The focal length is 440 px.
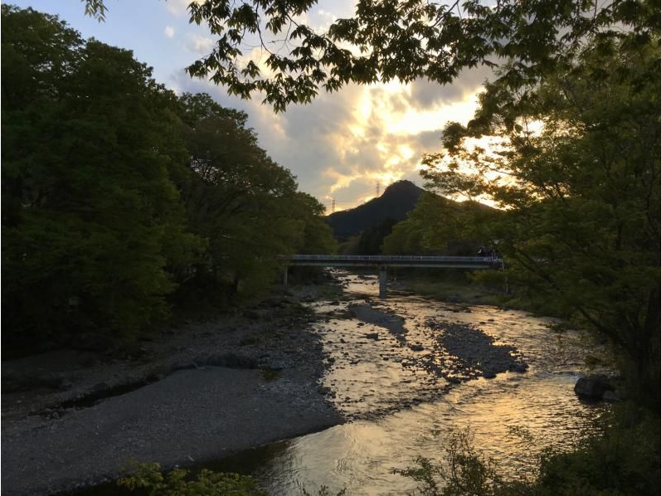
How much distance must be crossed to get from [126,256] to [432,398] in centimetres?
1284

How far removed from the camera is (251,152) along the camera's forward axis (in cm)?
3216

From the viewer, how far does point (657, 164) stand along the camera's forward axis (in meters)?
9.12

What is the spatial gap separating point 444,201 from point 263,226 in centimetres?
2060

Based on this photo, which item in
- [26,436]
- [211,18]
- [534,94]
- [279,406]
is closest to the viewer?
[211,18]

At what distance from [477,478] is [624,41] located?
282 inches

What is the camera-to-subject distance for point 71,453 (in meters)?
10.8

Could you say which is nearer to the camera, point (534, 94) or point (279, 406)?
point (534, 94)

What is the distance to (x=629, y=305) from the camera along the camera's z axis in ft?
34.6

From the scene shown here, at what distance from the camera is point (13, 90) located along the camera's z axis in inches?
660

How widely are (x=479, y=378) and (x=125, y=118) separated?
18117 millimetres

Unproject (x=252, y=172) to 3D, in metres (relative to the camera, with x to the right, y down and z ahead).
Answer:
(-5.62, -5.40, 31.76)

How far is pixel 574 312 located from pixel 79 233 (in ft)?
54.3

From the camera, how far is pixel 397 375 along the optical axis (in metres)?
18.5

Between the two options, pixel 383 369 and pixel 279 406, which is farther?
pixel 383 369

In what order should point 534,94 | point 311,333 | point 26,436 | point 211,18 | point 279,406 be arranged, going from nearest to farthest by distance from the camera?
point 211,18 → point 534,94 → point 26,436 → point 279,406 → point 311,333

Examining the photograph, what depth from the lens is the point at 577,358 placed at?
21.2 meters

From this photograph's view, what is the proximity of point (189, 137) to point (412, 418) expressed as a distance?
24.0 metres

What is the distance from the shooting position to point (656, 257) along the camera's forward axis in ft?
31.8

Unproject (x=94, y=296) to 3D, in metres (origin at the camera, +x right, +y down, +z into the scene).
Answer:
(-10.77, 2.21, 20.09)

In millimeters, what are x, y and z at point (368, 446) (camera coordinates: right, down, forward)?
(1037, 5407, 11991)

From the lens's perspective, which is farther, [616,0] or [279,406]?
[279,406]

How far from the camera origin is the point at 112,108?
17.8 m
